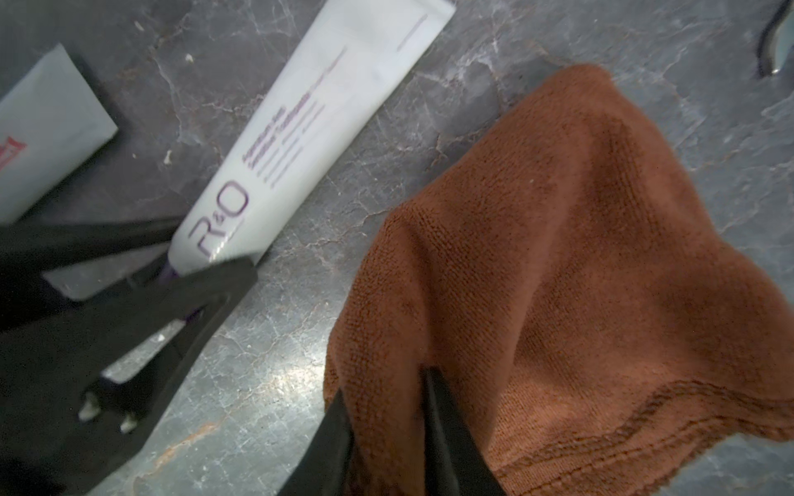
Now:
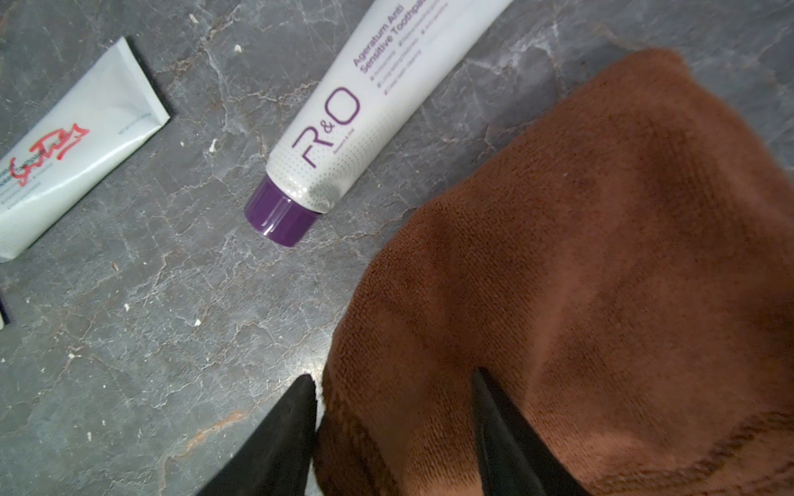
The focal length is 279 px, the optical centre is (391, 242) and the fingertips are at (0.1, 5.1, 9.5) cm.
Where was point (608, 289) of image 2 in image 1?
[549, 279]
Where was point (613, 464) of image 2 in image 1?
[553, 434]
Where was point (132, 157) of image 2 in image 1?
[79, 171]
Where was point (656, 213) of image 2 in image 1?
[590, 212]
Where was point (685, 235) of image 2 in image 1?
[612, 232]
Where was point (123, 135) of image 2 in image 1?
[66, 149]
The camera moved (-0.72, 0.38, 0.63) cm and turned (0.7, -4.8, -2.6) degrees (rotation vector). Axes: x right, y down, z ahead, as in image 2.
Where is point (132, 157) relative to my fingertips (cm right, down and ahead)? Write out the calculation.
Match in image 1: (79, 171)
Lens distortion: small, but non-square pixels can throw off triangulation
Estimated depth ≈ 16.1 cm
Right of the camera ≈ -15.0 cm
Down from the camera ≈ -4.6 cm
Offset = (right, down, depth) − fingertips = (-15.0, -4.6, 16.1) − (0.1, 5.1, 9.5) = (-15.1, -9.7, 6.6) cm
Between the fingers? no
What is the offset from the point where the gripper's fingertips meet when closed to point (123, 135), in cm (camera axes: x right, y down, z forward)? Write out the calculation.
Match in image 1: (66, 149)
Lens distortion: small, but non-square pixels can throw off triangulation
Estimated depth ≈ 14.8 cm
Right of the camera ≈ -14.3 cm
Down from the camera ≈ -5.3 cm
Offset = (right, down, depth) − fingertips = (-14.3, -5.3, 14.8) − (0.1, 5.1, 9.5) = (-14.4, -10.4, 5.3) cm
Between the fingers? no
